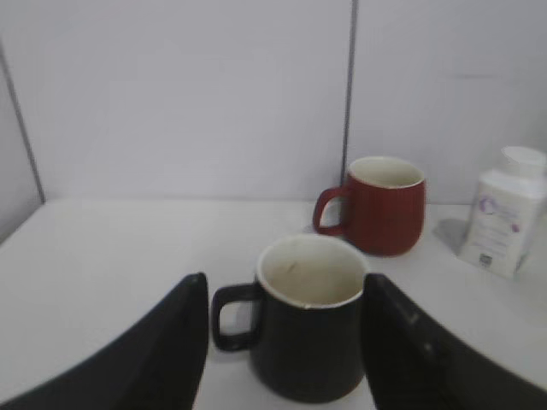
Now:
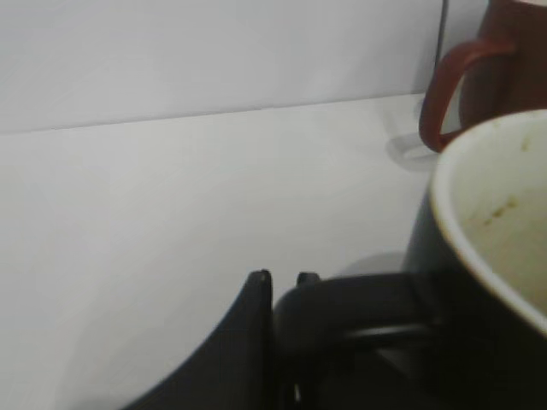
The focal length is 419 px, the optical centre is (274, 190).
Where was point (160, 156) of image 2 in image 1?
[185, 219]
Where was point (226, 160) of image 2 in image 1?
[219, 225]
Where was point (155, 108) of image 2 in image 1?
[185, 191]
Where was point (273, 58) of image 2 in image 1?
[253, 174]
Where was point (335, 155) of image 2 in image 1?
[275, 230]
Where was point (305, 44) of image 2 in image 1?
[271, 169]
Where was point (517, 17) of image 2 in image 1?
[353, 181]
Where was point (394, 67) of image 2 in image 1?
[319, 187]
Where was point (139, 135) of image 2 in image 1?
[174, 205]
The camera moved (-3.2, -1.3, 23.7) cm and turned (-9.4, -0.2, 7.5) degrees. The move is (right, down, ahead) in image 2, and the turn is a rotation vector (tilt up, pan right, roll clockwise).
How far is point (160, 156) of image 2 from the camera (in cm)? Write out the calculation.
Same point in image 1: (185, 219)
Lens distortion: small
Corrected for the turn = (185, 219) rotated by (9.4, 0.2, -7.5) degrees = (187, 162)
Shift in x = 187 − 160 = 27 px
Pixels from centre = 187 − 274 = -87 px
Depth = (focal length × move right − pixels from centre × move ahead) / shift = (419 × (-3.2) − (-87) × 23.7) / 27 = (-1340.8 − (-2061.9)) / 27 = 721.1 / 27 = 26.7 cm
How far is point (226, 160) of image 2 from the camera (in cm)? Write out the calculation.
Same point in image 1: (219, 225)
Lens distortion: small
Corrected for the turn = (219, 225) rotated by (9.4, 0.2, -7.5) degrees = (221, 163)
Shift in x = 221 − 226 = -5 px, too small to triangulate
Depth by eye ≈ 25.9 cm
